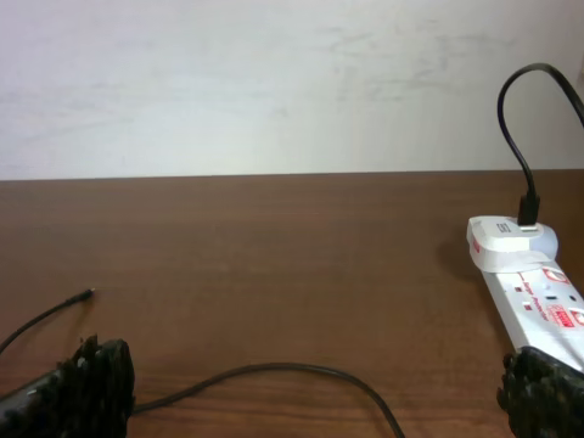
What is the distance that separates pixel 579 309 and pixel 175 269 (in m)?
0.378

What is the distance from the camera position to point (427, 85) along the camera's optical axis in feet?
1.769

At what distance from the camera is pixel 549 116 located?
1.765 feet

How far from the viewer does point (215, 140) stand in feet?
2.038

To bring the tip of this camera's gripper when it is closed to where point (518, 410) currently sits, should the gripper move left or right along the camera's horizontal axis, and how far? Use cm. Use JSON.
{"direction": "right", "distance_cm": 4.6}

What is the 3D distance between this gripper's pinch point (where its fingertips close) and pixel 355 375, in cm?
21.8

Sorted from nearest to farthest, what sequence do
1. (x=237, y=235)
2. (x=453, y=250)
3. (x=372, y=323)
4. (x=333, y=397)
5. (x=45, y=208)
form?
(x=333, y=397) → (x=372, y=323) → (x=453, y=250) → (x=237, y=235) → (x=45, y=208)

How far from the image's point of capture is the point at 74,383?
0.077 meters

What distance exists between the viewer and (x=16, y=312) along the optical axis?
0.394 metres

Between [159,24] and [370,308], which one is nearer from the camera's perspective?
[370,308]

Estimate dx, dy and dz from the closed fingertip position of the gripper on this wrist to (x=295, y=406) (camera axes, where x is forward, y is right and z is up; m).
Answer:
(0.180, -0.005, -0.096)

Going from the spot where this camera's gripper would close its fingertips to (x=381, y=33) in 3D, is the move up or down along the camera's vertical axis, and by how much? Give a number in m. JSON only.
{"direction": "up", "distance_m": 0.281}

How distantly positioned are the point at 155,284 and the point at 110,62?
354mm

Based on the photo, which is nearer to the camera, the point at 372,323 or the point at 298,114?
the point at 372,323

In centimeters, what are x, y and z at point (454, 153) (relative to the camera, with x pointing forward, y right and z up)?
(58.4, 24.9, 10.0)

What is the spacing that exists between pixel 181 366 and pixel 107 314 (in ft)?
0.354

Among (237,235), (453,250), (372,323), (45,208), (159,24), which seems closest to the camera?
(372,323)

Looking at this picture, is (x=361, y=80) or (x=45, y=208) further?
(x=45, y=208)

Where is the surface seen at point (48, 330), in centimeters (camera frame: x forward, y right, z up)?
(36.7, -21.5, -9.9)

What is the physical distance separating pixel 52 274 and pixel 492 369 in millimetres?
440

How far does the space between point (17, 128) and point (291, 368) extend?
1.994 feet

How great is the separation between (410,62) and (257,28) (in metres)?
0.212

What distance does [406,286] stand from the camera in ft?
1.230

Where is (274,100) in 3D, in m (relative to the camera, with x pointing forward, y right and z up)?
(0.578, -0.024, 0.173)

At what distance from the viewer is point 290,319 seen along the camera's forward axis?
13.77 inches

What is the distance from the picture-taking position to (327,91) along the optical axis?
0.561m

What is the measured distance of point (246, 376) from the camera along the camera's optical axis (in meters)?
0.302
